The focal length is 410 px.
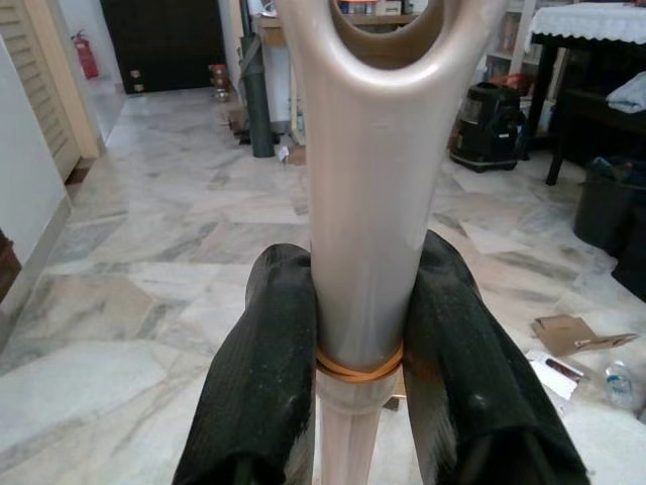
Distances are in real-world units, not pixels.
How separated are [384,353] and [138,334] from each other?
1248 mm

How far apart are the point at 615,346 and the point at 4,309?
68.19 inches

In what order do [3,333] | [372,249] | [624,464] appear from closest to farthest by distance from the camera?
1. [372,249]
2. [624,464]
3. [3,333]

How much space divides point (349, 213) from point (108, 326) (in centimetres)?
133.7

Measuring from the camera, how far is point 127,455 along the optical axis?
0.884 meters

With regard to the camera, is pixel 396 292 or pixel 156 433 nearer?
pixel 396 292

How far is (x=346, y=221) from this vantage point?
0.068 metres

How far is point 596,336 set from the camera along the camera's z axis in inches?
45.53

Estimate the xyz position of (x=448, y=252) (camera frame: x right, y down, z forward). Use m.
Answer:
(0.032, 0.003, 0.110)

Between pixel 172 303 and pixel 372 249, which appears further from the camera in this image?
pixel 172 303

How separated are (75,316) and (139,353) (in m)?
0.296

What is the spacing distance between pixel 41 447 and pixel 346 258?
1138mm

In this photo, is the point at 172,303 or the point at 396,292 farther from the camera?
the point at 172,303

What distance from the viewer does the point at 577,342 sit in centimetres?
113.7

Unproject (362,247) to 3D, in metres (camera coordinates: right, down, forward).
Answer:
(0.006, 0.001, 0.069)

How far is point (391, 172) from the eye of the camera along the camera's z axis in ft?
0.213

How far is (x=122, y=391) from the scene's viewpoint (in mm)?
1016

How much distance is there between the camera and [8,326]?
1190 mm

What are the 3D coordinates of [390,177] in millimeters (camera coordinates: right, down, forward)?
(10, -10, 65)

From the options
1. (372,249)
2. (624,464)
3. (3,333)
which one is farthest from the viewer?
(3,333)

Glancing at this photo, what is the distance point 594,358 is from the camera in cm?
109.6

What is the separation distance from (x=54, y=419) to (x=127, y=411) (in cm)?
16.6

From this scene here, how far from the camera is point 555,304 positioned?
1280 mm
